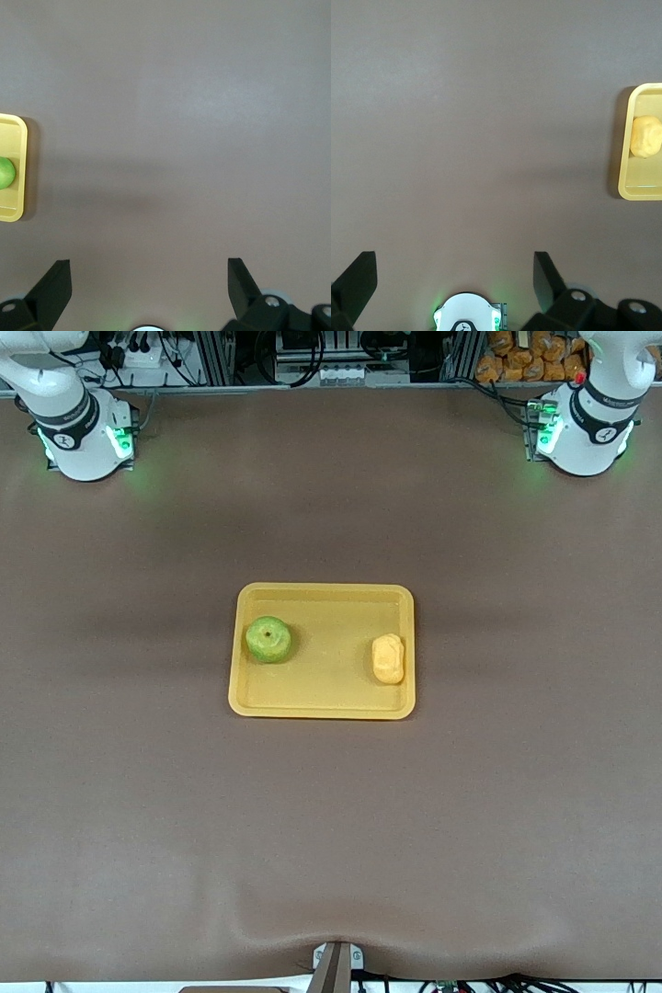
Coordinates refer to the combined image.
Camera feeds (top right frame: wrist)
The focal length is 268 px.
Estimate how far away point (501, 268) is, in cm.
69.9
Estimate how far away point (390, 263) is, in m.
0.711
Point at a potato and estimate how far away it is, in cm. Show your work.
Position in the image: (647, 135)
Opposite edges: (644, 157), (650, 116)
Apparent size = √((650 − 644)² + (157 − 116)²) = 41 px
Real size ≈ 8.8 cm
Depth = focal length × real size ÷ apparent size = 268 × 8.8 ÷ 41 = 57.5 cm
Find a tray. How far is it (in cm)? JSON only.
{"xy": [657, 190], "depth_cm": 63.0}
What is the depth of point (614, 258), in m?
0.676
